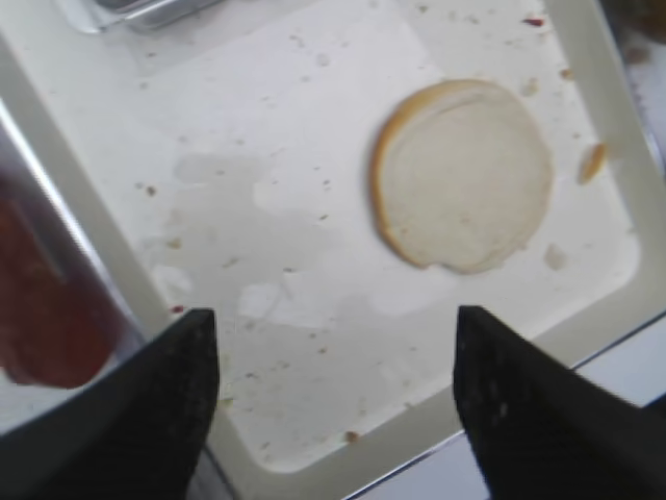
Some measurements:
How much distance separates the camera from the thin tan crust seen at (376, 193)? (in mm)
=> 239 millimetres
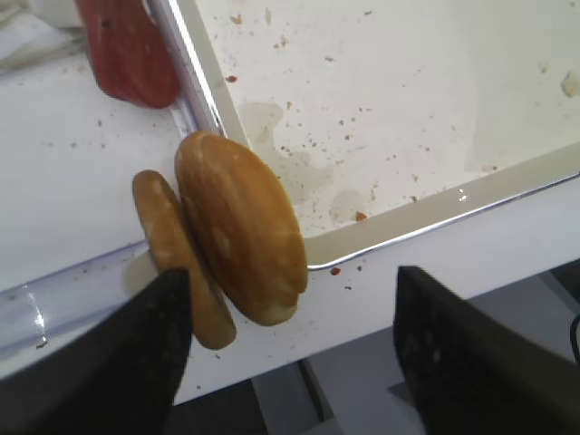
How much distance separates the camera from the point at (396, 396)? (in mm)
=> 471 millimetres
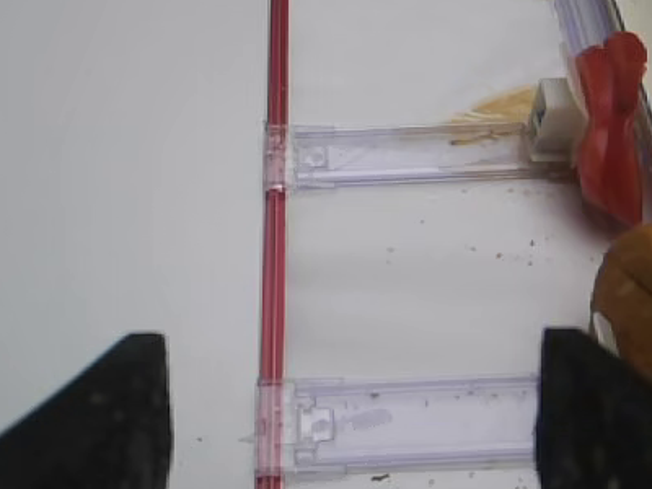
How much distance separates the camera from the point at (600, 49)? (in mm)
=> 365 millimetres
